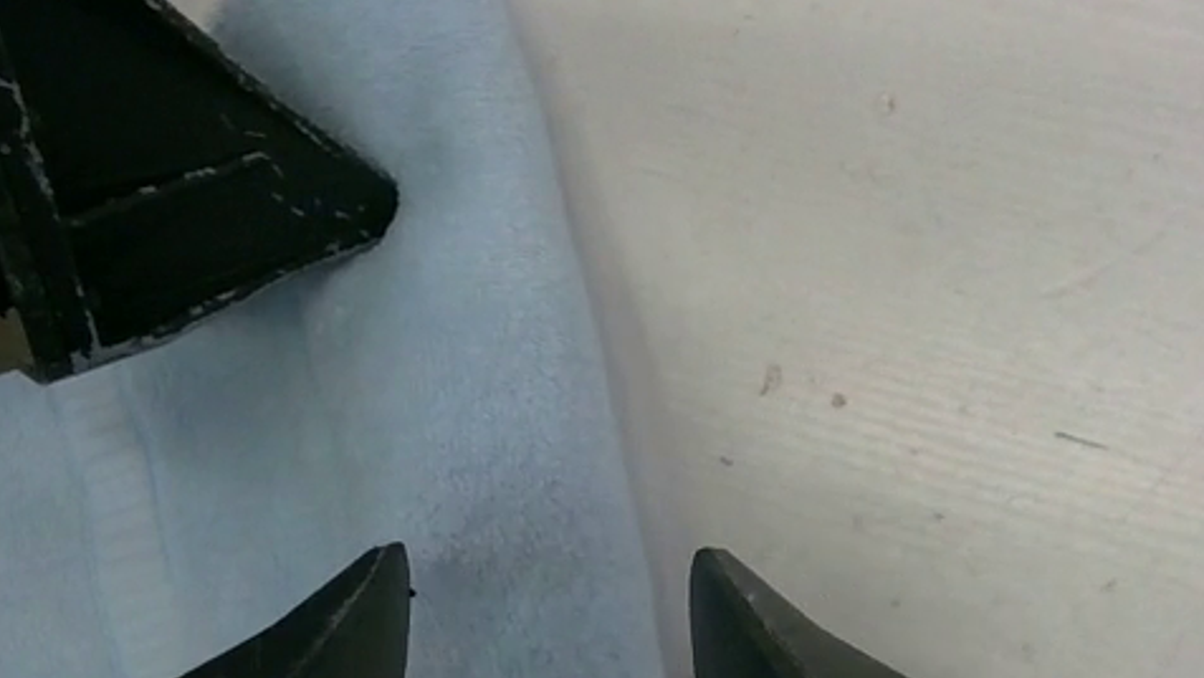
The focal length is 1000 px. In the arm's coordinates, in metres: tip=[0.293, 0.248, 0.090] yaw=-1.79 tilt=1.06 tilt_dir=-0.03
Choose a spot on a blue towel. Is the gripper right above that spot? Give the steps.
Blue towel: at (112, 524)
Where the gripper would land: (631, 581)
Offset right in the picture ≈ -0.140 m
Offset up in the picture ≈ 0.015 m
Picture right, in the arm's axes = (cos(yaw), sin(yaw)) = (cos(-1.79), sin(-1.79)) = (-0.217, -0.976)
Picture up, in the arm's axes = (-sin(yaw), cos(yaw)) = (0.976, -0.217)
Move = offset right × picture right + offset up × picture up = -0.140 × (-0.217, -0.976) + 0.015 × (0.976, -0.217) = (0.045, 0.133) m
Target = tip + move = (0.293, 0.248) + (0.045, 0.133) = (0.338, 0.381) m
Distance to move = √(0.045² + 0.133²) = 0.140 m
Lined up (within 0.02 m)? 0.140 ≥ 0.02, so no
